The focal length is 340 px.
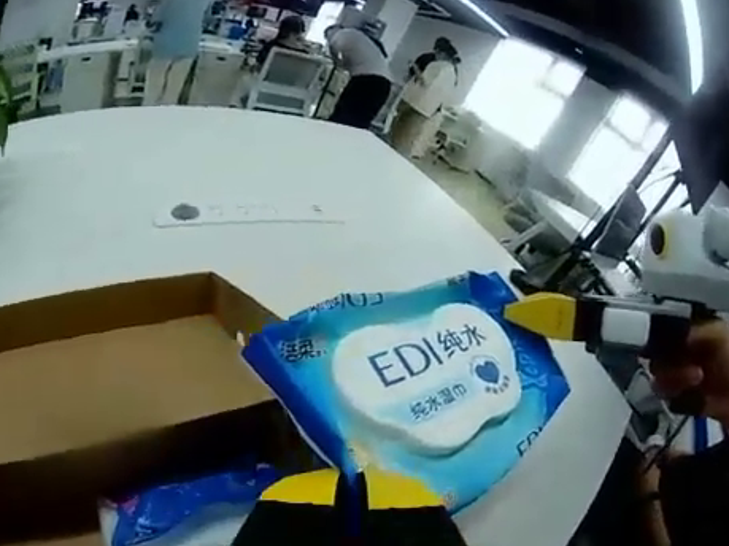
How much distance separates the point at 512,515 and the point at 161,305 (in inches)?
15.75

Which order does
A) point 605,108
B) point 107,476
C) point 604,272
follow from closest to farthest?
point 107,476 < point 604,272 < point 605,108

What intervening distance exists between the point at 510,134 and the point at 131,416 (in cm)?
484.4

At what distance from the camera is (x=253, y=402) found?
16.7cm

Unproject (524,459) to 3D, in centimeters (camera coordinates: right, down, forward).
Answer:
(19.3, 21.3, 31.7)

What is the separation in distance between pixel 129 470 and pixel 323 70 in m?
2.59

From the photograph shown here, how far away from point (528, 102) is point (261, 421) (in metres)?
4.90

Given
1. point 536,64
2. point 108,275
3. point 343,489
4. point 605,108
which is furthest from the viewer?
point 536,64

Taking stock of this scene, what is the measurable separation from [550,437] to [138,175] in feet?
2.38

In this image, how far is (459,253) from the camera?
64.1 cm

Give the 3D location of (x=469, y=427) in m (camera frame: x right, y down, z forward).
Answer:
(0.047, 0.067, 0.131)

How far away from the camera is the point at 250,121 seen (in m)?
0.79

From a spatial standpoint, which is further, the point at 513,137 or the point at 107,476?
the point at 513,137

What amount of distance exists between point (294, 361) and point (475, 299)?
0.412 ft

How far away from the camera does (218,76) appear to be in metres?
2.22

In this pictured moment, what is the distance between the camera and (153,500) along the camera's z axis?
0.429ft

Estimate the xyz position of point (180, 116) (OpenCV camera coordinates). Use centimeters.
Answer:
(-44.7, -40.6, 67.8)

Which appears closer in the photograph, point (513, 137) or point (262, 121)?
point (262, 121)

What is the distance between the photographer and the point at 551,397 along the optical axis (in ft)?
0.56

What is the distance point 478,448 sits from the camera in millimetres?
131

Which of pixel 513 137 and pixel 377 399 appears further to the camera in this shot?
pixel 513 137

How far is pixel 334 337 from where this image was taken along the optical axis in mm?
135

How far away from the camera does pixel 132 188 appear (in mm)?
408
